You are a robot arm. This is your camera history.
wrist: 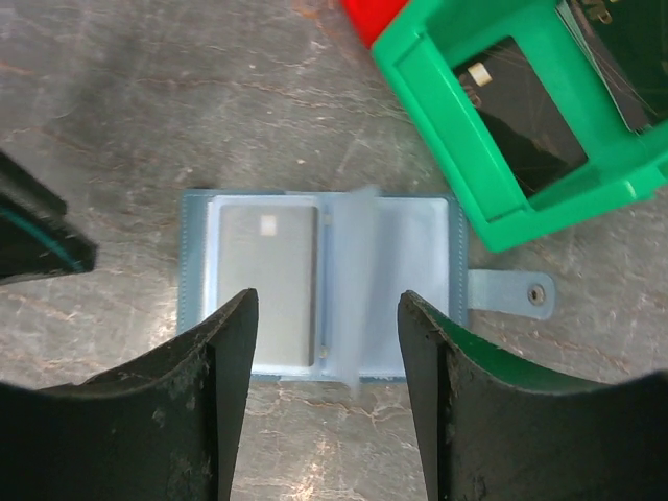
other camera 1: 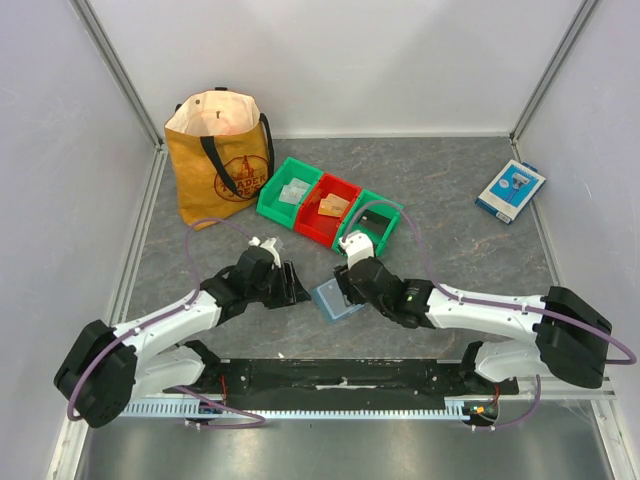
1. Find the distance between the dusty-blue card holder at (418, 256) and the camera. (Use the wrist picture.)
22.6 centimetres.
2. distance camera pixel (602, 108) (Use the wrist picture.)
22.7 centimetres.
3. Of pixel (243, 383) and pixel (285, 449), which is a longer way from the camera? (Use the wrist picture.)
Pixel (285, 449).
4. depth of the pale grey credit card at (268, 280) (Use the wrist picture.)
21.9 centimetres.
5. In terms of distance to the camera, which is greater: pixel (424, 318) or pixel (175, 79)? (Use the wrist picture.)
Pixel (175, 79).
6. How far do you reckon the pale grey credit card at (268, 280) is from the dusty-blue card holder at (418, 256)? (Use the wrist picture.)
8.3 centimetres.
